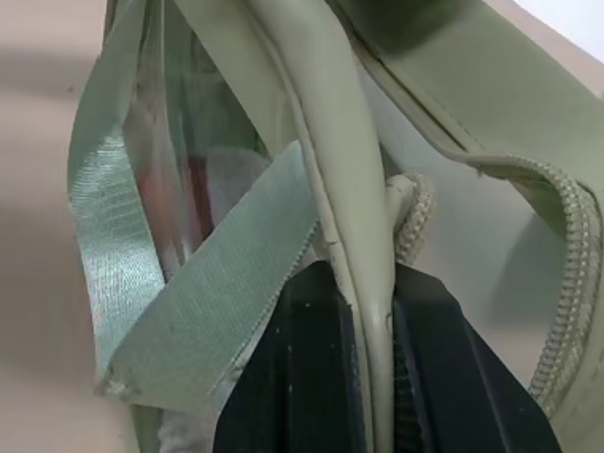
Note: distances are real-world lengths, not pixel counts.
The distance separating the spot at pixel (215, 313) and the spot at pixel (170, 286) is roughly 0.010 m.
Going straight from the spot at pixel (511, 140) to the spot at pixel (336, 151) covers 0.042 m.
Measured in 3D, the distance from the spot at pixel (267, 8) to the spot at pixel (167, 336) is 0.063 m.
Between the spot at pixel (267, 8) and the spot at pixel (142, 240), the greater distance from the camera belongs to the spot at pixel (142, 240).
